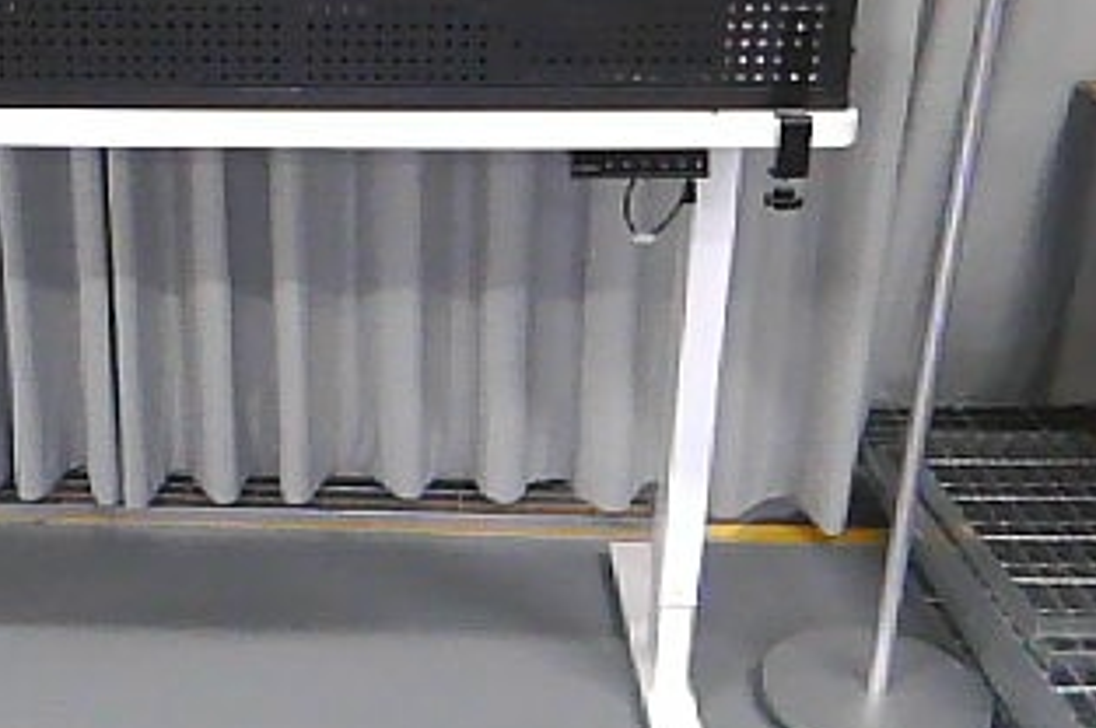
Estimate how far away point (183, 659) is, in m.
2.202
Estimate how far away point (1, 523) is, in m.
2.523
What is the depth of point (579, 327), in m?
2.439
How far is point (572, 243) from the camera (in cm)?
239.9
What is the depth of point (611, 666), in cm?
227.0
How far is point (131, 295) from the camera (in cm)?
238.8
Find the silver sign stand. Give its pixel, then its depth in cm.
(856, 698), 216.6 cm
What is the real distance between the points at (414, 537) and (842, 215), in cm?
75.5
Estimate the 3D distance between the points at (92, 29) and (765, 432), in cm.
131.7
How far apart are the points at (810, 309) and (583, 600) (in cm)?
52.7
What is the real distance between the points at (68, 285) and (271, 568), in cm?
50.0
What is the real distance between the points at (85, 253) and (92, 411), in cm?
23.7
